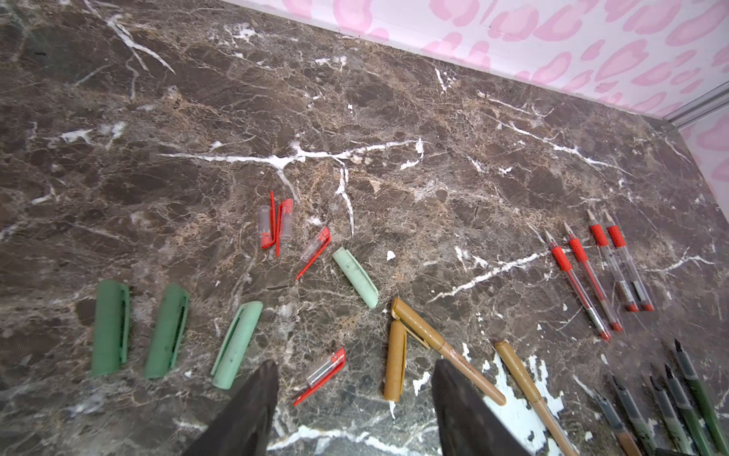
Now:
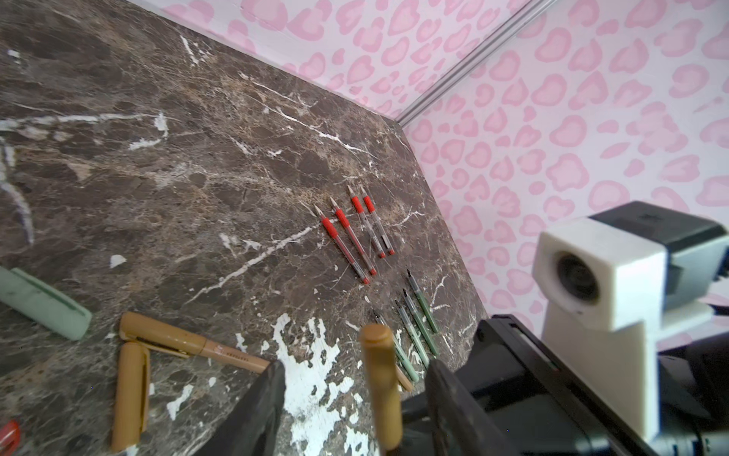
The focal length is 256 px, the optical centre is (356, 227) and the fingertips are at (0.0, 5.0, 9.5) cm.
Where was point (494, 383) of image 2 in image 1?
out of view
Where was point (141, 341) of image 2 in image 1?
[401, 322]
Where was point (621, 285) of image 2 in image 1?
out of view
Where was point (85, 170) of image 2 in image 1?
[377, 185]
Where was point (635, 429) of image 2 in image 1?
out of view
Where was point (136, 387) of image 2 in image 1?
[399, 358]
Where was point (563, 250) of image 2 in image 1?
out of view
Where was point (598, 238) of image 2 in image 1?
out of view
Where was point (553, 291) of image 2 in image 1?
out of view
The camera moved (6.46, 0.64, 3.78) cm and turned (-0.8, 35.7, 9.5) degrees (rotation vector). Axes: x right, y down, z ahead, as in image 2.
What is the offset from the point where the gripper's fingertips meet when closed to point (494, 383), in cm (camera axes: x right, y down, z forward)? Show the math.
Same point in image 1: out of view, so can't triangulate
Depth ≈ 12.7 cm
Right of the camera ≈ 6.9 cm
Down from the camera ≈ 7.3 cm
From the fingertips = (right, down, depth) − fingertips = (6.9, 7.3, 12.7) − (0.0, 5.0, 9.5) = (6.9, 2.3, 3.2) cm
Is that point where the fingertips would close? no
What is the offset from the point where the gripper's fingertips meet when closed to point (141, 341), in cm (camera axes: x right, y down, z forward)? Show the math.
Same point in image 1: (401, 322)
Lens distortion: small
With the camera's turn undone = (401, 322) rotated by (0.8, -35.7, -9.5) degrees = (251, 329)
Shift in x = 251 − 141 = 110 px
Pixels from centre = 251 − 356 = -105 px
Depth = (focal length × move right − pixels from centre × move ahead) / shift = (256 × 6.46 − (-105) × 3.78) / 110 = (1653.76 − (-396.9)) / 110 = 2050.66 / 110 = 18.6 cm
Right of the camera ≈ -15.7 cm
Down from the camera ≈ 7.8 cm
From the fingertips = (right, down, depth) − fingertips = (-15.7, 7.8, 18.6) − (0.0, 5.0, 9.5) = (-15.7, 2.8, 9.1) cm
Is that point where the fingertips would close? no
